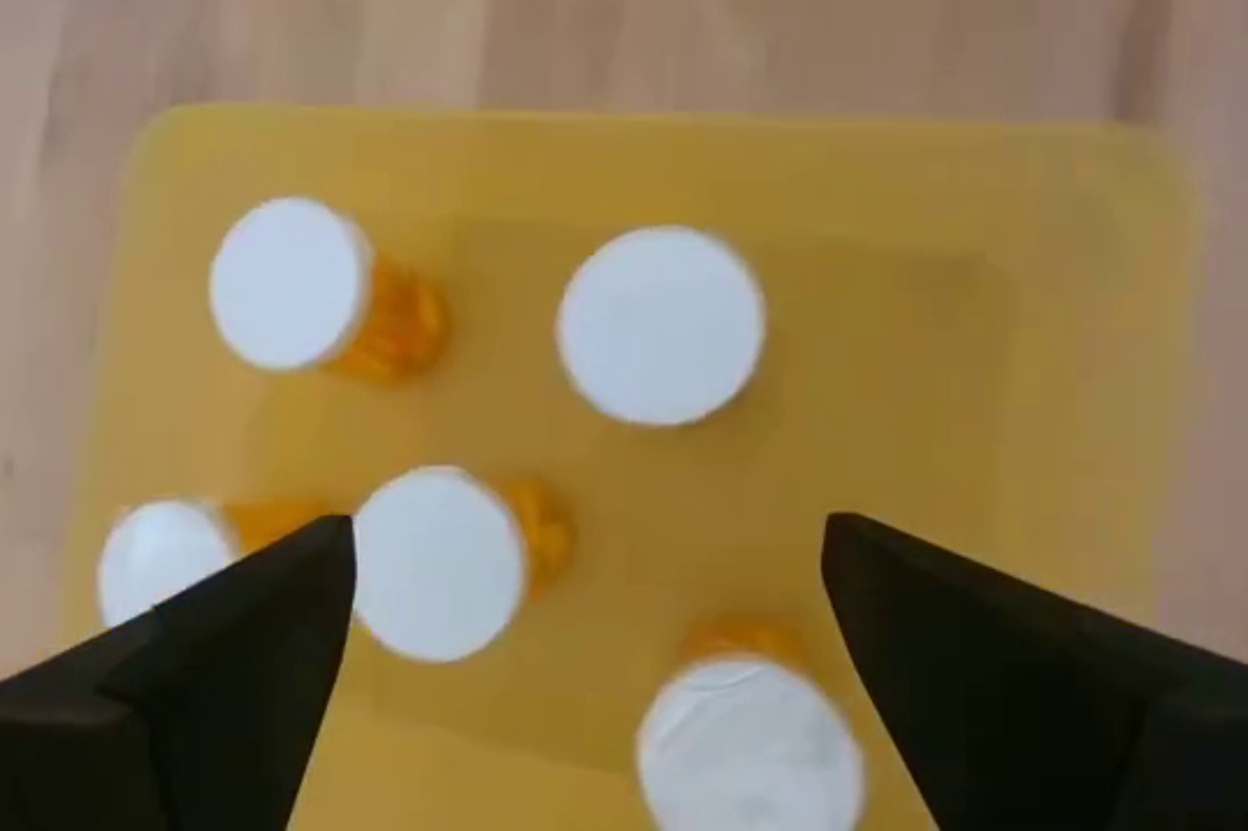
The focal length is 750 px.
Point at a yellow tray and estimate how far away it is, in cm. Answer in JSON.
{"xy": [966, 251], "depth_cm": 21.1}
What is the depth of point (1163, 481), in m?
0.195
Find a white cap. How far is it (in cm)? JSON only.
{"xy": [662, 323], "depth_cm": 16.6}
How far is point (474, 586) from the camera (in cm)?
17.3
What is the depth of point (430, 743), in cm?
24.6
